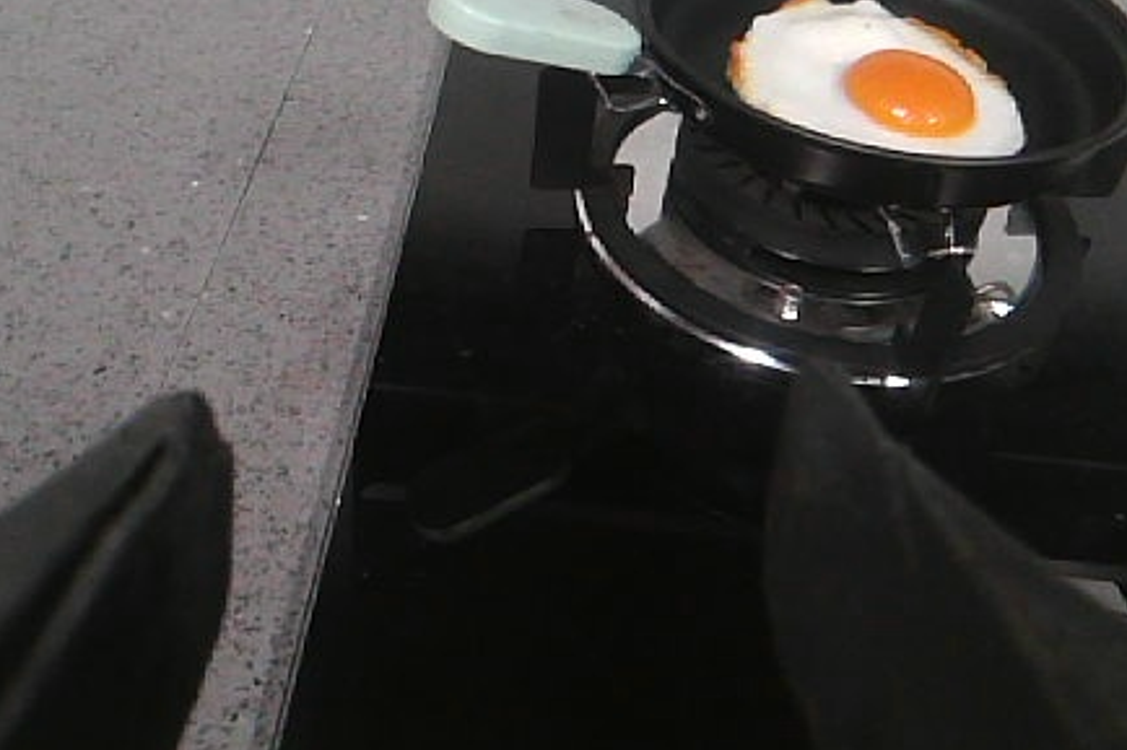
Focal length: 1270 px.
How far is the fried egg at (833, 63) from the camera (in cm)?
40.6
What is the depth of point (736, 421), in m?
0.386
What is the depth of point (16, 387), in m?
0.378
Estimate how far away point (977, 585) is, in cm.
8.6
